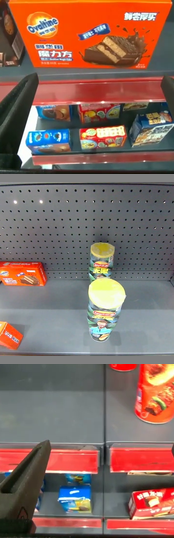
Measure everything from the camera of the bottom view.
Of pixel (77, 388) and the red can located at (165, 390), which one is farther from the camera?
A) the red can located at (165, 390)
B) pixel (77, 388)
B
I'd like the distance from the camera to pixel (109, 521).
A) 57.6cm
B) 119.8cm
A
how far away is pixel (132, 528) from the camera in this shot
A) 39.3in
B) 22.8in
B
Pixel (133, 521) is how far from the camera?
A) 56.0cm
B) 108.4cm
A
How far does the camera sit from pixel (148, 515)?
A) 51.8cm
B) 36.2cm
A
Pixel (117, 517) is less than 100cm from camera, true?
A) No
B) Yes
B
